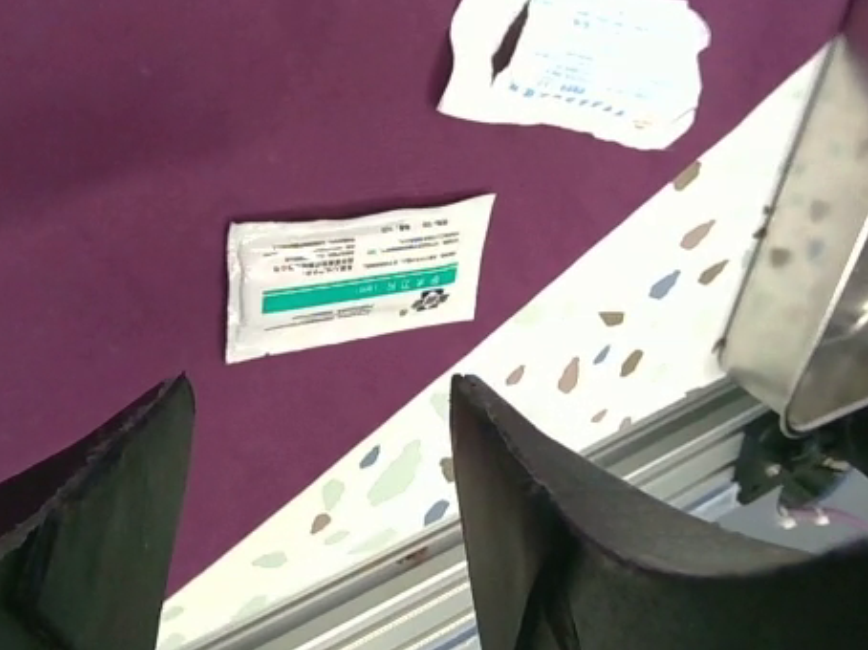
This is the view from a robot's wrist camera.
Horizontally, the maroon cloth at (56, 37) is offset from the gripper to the left.
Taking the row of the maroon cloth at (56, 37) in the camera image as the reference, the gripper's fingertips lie below it.
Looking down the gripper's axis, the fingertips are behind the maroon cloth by 7.3 centimeters.
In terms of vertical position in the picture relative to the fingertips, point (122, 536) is further down.
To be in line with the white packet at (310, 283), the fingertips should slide 0.8 centimeters left.
